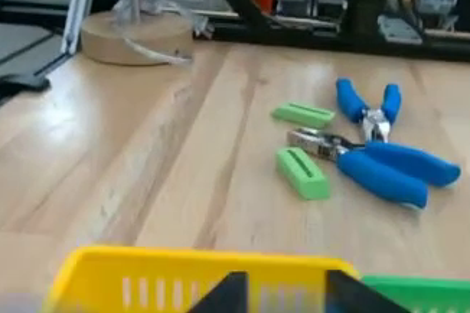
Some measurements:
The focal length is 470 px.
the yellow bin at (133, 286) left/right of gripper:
left
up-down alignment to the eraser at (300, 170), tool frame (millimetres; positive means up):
-38
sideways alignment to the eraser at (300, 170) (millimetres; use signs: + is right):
34
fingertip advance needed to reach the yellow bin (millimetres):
71
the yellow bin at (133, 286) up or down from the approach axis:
down
